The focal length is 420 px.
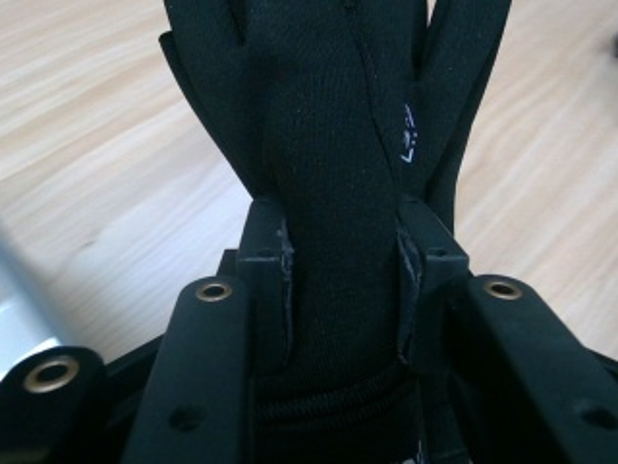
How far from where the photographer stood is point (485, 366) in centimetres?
6.6

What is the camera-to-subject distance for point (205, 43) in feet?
0.330

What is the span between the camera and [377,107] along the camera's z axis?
9.5 centimetres

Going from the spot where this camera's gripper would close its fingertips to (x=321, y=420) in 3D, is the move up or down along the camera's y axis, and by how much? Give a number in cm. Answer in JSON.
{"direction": "down", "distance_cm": 4.3}

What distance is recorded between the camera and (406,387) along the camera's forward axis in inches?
4.00

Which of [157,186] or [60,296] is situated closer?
[60,296]

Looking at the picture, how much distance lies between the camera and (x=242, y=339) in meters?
0.064

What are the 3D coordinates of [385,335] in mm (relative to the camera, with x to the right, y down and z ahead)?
(18, 24, 99)

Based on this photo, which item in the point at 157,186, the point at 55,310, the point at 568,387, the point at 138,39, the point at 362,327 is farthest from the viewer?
the point at 138,39

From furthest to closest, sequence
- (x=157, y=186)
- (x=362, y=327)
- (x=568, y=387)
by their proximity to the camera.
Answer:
(x=157, y=186) → (x=362, y=327) → (x=568, y=387)

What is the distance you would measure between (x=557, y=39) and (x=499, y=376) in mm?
437

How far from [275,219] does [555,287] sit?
0.247 m

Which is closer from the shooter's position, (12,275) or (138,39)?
(12,275)

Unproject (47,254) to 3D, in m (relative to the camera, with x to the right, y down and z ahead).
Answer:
(-0.156, 0.013, 0.247)

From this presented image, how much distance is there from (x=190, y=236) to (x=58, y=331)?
89 mm

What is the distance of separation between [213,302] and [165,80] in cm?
28.8

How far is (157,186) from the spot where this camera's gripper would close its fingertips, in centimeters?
20.0

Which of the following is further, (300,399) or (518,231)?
(518,231)

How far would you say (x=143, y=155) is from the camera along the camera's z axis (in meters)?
0.285

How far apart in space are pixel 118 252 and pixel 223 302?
206 millimetres

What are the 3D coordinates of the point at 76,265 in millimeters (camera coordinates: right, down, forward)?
(-138, 20, 246)

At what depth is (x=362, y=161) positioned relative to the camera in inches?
3.72

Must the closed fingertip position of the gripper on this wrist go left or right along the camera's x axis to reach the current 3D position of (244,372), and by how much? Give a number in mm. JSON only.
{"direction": "left", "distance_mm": 18}

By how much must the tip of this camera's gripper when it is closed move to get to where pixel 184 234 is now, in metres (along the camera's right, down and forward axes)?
(-0.087, 0.000, 0.151)

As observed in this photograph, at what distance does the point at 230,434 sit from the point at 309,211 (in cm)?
5.6

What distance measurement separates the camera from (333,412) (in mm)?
99

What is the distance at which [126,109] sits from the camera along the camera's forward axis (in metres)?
0.300
